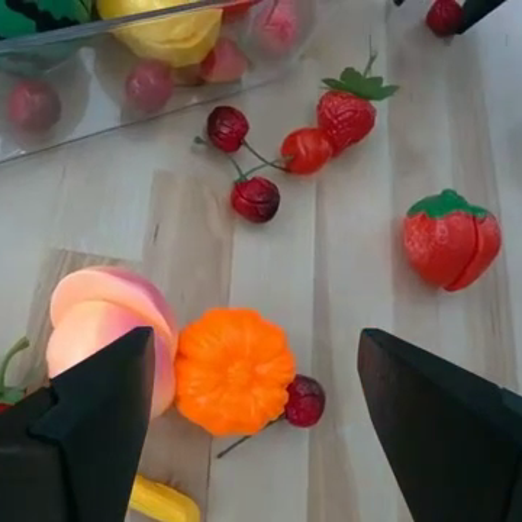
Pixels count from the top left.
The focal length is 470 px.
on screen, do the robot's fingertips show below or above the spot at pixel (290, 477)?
Above.
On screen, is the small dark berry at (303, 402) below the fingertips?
Yes.
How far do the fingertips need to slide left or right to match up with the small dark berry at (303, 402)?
Right by 2.7 centimeters.
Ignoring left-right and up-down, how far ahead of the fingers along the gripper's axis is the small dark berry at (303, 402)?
7.2 centimeters.
